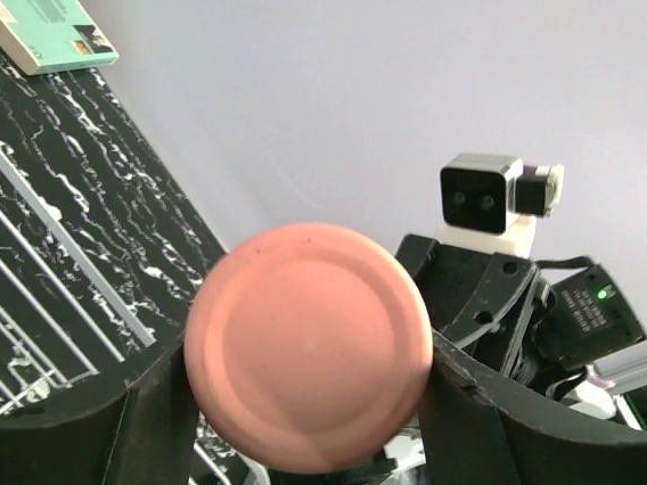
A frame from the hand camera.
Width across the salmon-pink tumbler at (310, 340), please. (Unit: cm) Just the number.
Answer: 5.9
